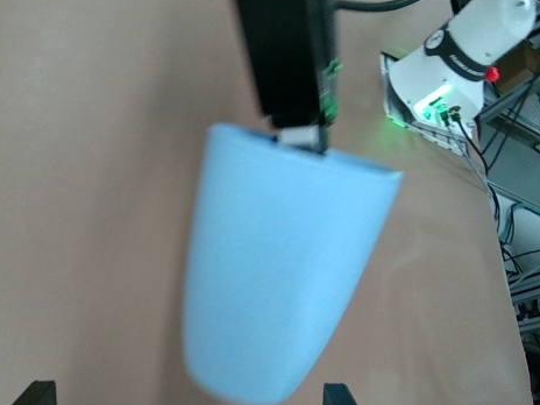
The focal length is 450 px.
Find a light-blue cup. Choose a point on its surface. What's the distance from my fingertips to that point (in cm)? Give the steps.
Where the fingertips would meet: pixel (191, 390), depth: about 16.4 cm
Light-blue cup: pixel (290, 220), depth: about 23.0 cm
Forward = object depth - fingertip depth = 23.0 - 16.4 = 6.6 cm
Right of the fingertips: about 4.6 cm
Down from the fingertips: about -6.2 cm
Straight-line distance = sqrt(forward^2 + right^2 + down^2) = sqrt(6.6^2 + 4.6^2 + (-6.2)^2) = 10.2 cm
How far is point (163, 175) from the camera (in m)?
0.58
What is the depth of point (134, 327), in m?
0.48
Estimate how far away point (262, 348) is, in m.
0.26
